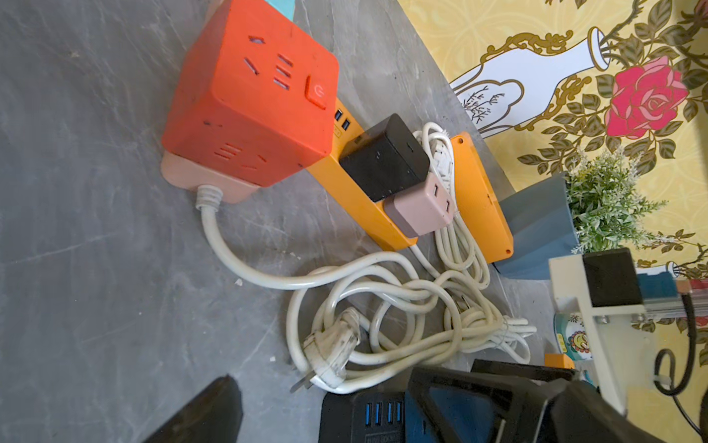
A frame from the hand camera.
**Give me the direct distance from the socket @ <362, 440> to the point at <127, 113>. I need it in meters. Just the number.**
0.223

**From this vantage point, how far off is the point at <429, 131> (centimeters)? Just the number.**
37.5

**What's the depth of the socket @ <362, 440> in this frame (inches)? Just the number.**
8.3

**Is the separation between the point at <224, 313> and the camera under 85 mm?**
No.

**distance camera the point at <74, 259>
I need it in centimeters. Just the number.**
17.0

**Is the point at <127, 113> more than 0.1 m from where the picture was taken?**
Yes.

